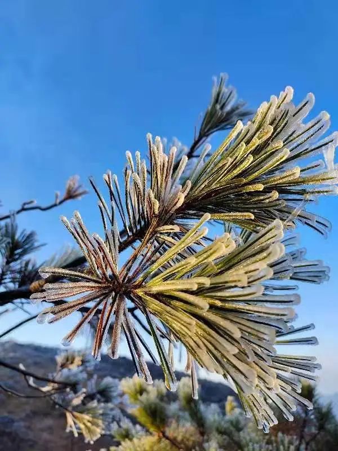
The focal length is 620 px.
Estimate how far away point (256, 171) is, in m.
0.516
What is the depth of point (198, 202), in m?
0.553
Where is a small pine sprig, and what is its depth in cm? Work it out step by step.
Pixel: (191, 310)
Opposite edges: (45, 267), (315, 364)
Size in the image = sqrt((315 - 45)**2 + (364 - 267)**2) = 287 px
Actual size ~ 20.0 cm
Distance from the camera = focal length * actual size / size in the image = 620 * 20.0 / 287 = 43.2 cm
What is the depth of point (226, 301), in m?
0.422
